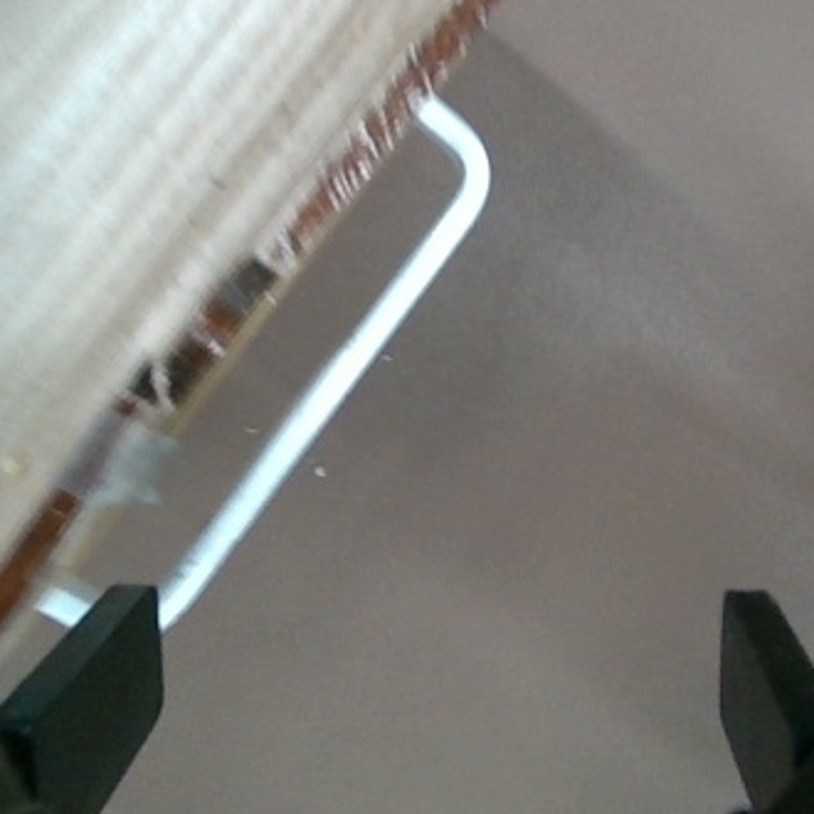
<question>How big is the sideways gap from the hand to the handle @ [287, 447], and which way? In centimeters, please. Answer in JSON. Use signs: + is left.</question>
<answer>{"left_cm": 7.9}</answer>
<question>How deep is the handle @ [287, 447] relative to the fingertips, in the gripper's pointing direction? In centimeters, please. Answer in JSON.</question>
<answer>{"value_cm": 23.1}</answer>
